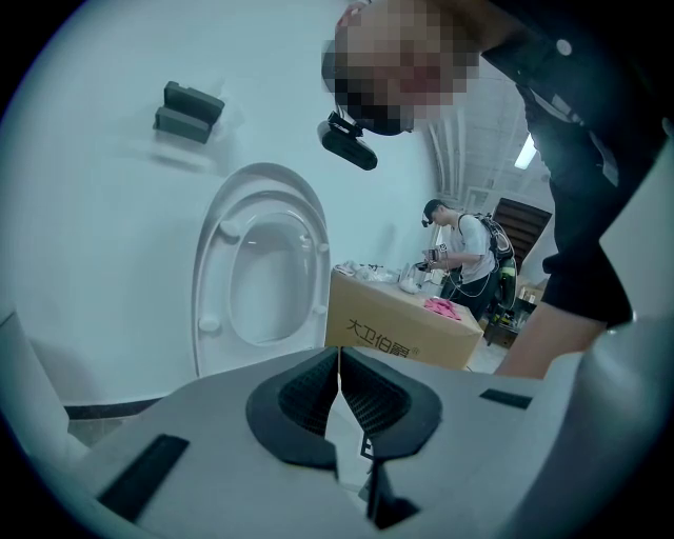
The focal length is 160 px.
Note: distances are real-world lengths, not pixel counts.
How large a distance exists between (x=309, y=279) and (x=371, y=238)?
0.843m

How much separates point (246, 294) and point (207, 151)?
42.2 cm

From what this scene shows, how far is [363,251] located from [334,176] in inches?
22.90

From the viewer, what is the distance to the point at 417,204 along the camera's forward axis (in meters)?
1.822

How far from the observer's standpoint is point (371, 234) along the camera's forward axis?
116.8 centimetres

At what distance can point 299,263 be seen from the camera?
447mm

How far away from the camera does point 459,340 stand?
55.0 cm

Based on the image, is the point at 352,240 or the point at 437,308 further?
the point at 352,240

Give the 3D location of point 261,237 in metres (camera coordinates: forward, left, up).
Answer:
(0.362, 0.184, 0.070)

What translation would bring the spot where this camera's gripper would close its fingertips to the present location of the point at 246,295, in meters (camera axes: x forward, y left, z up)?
(0.254, 0.234, -0.020)

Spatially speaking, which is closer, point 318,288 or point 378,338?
point 318,288

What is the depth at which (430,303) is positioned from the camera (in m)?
0.794

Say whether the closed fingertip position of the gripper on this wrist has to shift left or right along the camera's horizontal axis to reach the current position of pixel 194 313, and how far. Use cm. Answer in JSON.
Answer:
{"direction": "left", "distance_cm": 27.4}

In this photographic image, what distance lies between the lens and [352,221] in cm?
95.1

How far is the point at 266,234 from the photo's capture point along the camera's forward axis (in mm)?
370

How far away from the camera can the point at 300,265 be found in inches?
17.68

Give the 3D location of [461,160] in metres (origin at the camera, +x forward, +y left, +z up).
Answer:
(2.075, -2.208, 1.881)

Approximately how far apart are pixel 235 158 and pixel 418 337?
99.2cm

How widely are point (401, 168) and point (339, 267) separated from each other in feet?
3.631

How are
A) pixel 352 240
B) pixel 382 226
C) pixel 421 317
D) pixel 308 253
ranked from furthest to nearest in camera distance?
pixel 382 226 → pixel 352 240 → pixel 421 317 → pixel 308 253

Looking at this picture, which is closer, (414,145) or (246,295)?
(246,295)

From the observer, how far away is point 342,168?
0.747 m

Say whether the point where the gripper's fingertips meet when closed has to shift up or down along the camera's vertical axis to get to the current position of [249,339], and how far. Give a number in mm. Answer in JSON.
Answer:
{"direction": "down", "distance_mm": 118}

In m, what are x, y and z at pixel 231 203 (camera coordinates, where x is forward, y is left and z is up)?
(0.258, 0.202, 0.119)

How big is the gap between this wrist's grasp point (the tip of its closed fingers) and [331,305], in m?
0.844

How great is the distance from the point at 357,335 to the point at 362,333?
35mm

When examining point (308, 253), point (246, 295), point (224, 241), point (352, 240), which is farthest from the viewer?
point (352, 240)
